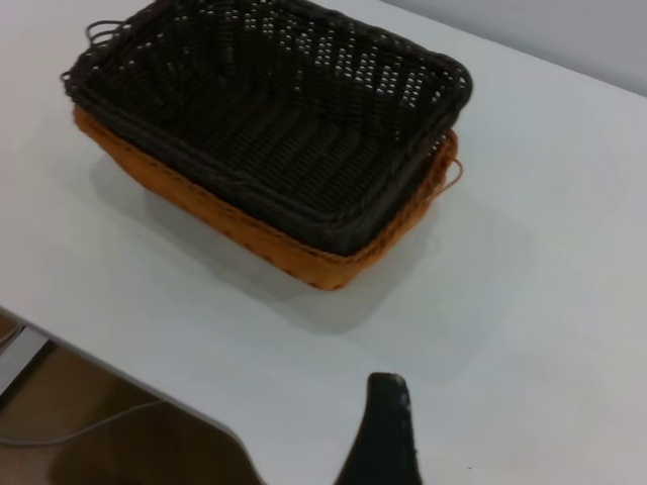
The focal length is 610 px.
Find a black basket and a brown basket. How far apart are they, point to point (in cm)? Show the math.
Black basket: pixel (304, 113), depth ≈ 62.9 cm
Brown basket: pixel (321, 270), depth ≈ 46.8 cm
Gap across the image ≈ 15.5 cm
Depth gap = 62.9 - 46.8 = 16.1 cm
Total distance = sqrt(gap across the image^2 + depth gap^2) = sqrt(15.5^2 + 16.1^2) = 22.3 cm
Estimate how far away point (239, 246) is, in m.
0.571
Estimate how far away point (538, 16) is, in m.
0.750
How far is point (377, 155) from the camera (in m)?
0.603
